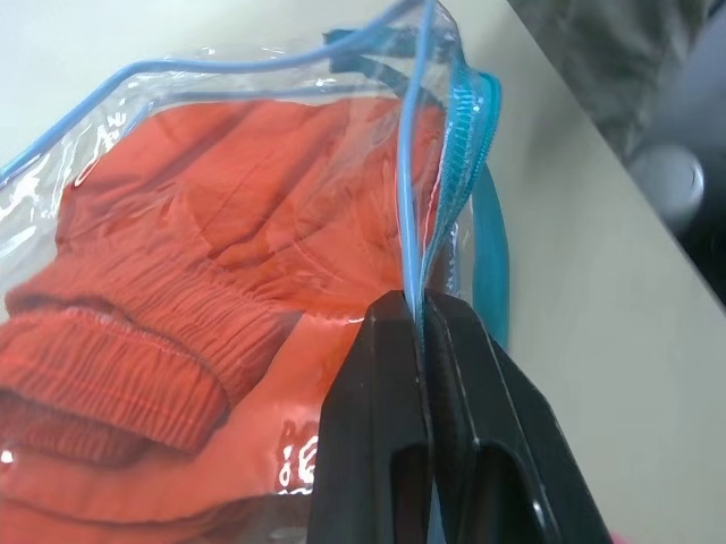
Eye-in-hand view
point <592, 124> depth from viewpoint (centimeters) ... 24.1
point <141, 186> depth from viewpoint (centimeters) ... 16.6
point <467, 115> depth from viewpoint (centimeters) ... 10.9
point <414, 334> depth from viewpoint (centimeters) ... 7.4
point <477, 132> depth from viewpoint (centimeters) ... 10.9
point <284, 468> depth from viewpoint (centimeters) ... 9.6
point <515, 156> depth from viewpoint (centimeters) ... 22.7
